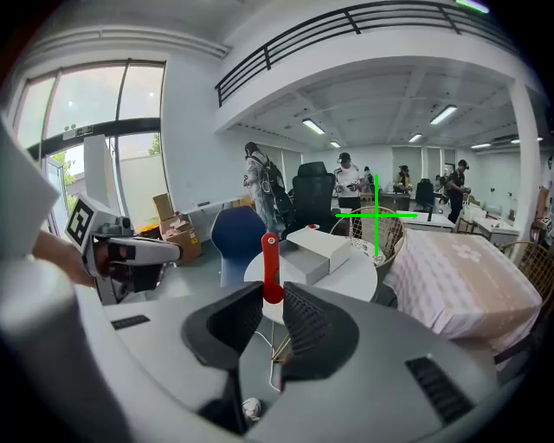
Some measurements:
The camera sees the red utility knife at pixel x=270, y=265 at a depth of 0.3 feet.
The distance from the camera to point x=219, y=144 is 8.9 feet.
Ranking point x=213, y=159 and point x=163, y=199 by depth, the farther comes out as point x=213, y=159.
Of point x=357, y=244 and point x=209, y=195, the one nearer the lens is point x=357, y=244.
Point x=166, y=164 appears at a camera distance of 6.4 feet.
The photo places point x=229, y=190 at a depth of 10.1 feet.
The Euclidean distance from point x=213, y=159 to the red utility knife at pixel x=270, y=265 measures 10.6 feet.
